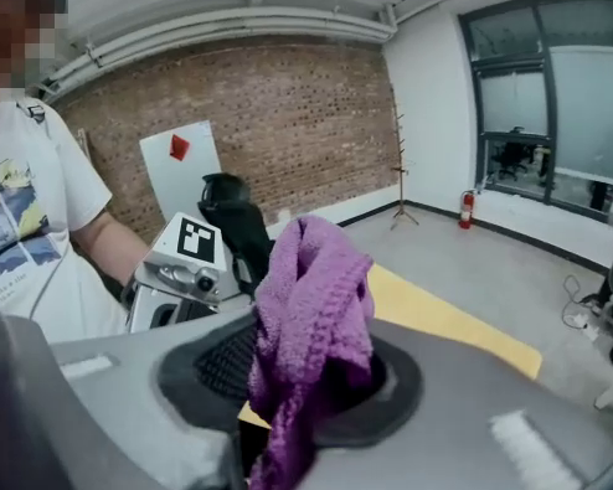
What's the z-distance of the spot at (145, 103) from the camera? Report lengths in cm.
Roughly 107.0 cm.
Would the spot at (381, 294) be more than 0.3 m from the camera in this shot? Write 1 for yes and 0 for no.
1
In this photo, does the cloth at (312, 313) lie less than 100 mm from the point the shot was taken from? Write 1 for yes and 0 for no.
1
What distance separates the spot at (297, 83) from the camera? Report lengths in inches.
It's roughly 60.6 in from the lens.
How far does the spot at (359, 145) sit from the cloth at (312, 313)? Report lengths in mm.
Looks like 2478 mm.
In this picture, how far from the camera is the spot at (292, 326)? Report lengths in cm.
Depth: 7.2 cm.
